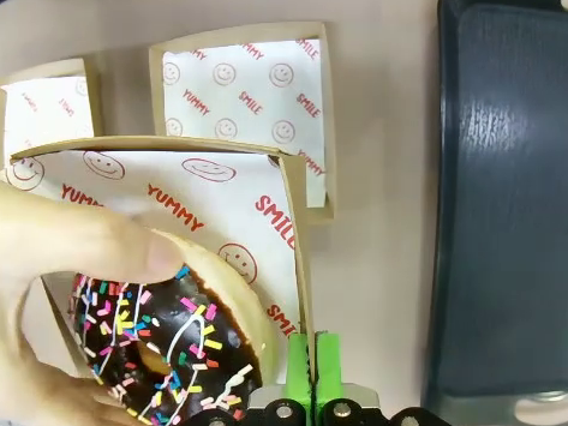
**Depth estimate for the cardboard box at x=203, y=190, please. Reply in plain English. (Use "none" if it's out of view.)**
Somewhere near 14.1 centimetres.

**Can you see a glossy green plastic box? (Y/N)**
N

